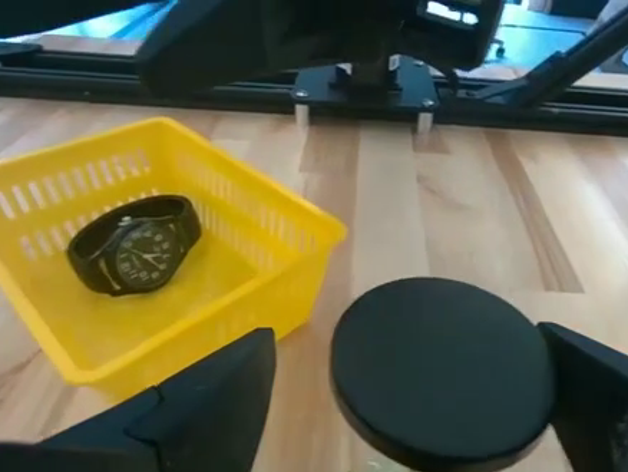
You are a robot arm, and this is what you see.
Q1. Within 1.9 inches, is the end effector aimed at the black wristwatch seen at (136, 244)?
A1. no

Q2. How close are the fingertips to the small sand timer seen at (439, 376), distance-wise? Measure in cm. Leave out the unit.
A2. 2.3

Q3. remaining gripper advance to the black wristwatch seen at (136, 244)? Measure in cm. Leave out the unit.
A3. 11.5

